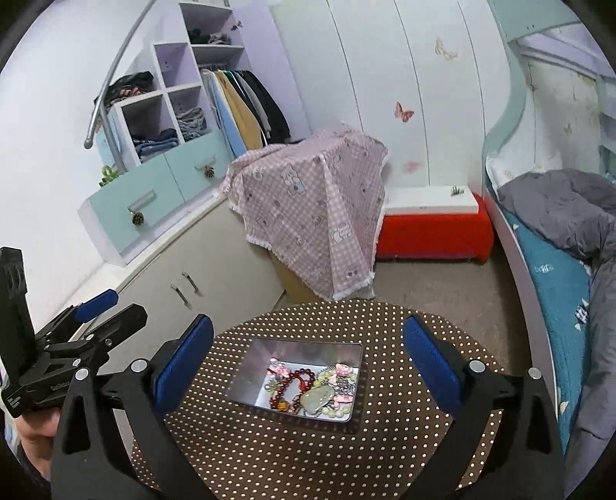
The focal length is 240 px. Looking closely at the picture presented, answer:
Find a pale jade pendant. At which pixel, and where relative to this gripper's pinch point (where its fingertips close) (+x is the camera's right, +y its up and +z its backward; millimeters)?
[320,396], offset (16, -143, -125)

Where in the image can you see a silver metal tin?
[270,365]

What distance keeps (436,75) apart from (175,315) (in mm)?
1721

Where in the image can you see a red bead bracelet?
(297, 379)

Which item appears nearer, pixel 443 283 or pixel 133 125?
pixel 133 125

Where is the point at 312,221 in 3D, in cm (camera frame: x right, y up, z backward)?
(2.5, 11.8, -94.7)

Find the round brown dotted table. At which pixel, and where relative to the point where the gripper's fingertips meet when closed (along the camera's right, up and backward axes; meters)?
[385, 442], offset (0.085, -0.172, -0.057)

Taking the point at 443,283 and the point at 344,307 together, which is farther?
the point at 443,283

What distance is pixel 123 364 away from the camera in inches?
21.23

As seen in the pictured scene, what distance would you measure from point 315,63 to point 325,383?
1566mm

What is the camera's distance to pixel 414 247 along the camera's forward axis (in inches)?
50.07

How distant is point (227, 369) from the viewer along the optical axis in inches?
12.86

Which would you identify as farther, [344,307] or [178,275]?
[178,275]

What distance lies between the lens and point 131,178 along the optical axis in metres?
0.661

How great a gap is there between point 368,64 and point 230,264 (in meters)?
1.334

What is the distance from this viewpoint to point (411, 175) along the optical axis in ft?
4.450

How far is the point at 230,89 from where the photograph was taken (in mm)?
966

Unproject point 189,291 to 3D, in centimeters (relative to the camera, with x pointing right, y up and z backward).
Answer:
(-44.4, -15.1, -81.6)

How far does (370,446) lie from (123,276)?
803 mm

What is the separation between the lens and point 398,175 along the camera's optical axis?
1391mm

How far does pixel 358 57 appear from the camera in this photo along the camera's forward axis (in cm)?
101.8
